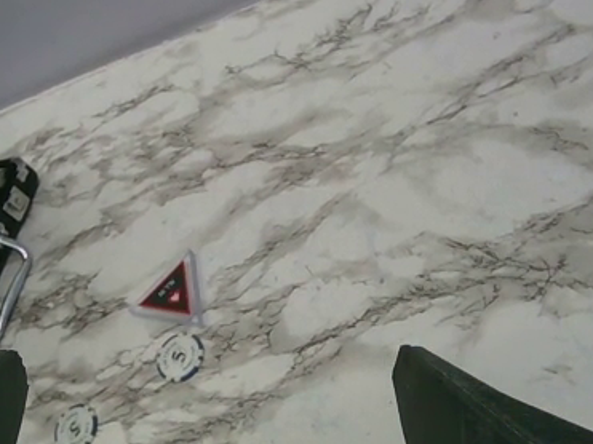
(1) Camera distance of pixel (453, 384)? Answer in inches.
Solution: It's about 4.5 inches away.
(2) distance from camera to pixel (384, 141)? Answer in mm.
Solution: Pixel (384, 141) sits about 511 millimetres away.
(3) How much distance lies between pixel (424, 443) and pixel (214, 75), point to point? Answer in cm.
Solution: About 56.0 centimetres, straight-line.
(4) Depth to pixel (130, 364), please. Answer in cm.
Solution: Close to 48.2 centimetres.
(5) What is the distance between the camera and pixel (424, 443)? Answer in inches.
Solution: Depth: 4.9 inches.
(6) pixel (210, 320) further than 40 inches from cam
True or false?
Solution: False.
